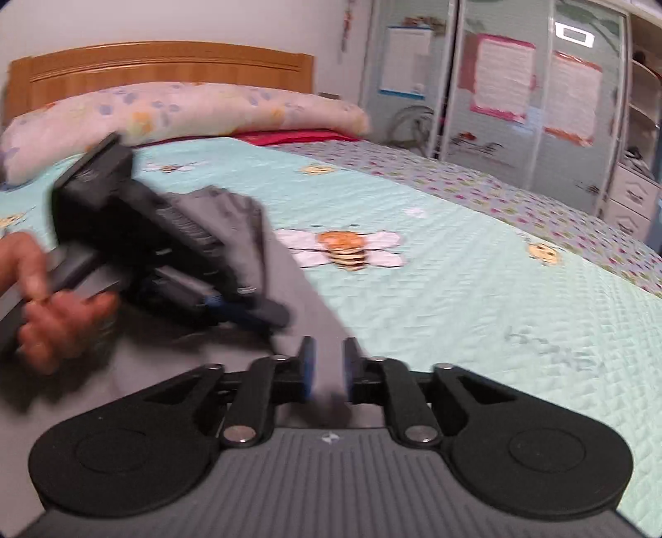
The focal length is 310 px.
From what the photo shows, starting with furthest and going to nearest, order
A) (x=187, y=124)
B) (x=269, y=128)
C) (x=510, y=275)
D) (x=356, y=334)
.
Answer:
(x=269, y=128) > (x=187, y=124) > (x=510, y=275) > (x=356, y=334)

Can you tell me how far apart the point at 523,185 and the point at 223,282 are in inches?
89.64

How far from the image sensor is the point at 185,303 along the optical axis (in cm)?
20.7

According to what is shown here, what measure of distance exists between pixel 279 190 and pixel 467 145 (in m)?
1.966

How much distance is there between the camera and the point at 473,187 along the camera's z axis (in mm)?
907

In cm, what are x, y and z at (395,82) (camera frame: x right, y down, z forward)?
(50.7, -158.2, 216.9)

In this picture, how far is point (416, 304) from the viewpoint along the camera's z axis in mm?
303

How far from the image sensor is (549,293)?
13.98 inches

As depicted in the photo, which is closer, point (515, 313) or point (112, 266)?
point (112, 266)

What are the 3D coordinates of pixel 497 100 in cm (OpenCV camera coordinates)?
(116.5, -123.5, 172.7)

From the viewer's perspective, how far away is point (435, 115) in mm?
2078

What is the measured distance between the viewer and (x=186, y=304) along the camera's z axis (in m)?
0.208

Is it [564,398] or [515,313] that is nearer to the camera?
[564,398]

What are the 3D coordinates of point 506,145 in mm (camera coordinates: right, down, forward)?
(1231, -914, 1823)

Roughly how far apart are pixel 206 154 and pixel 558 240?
3.321 ft

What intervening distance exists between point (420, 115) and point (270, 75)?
125.1 centimetres

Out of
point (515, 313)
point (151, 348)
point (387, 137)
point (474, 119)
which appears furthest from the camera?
point (387, 137)

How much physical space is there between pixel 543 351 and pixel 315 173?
2.169 feet

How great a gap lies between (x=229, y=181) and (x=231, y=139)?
0.576 m

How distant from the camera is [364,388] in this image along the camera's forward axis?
0.091m

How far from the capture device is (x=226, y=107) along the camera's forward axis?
1001mm

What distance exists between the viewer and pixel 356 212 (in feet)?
1.721

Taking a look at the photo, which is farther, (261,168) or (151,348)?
(261,168)
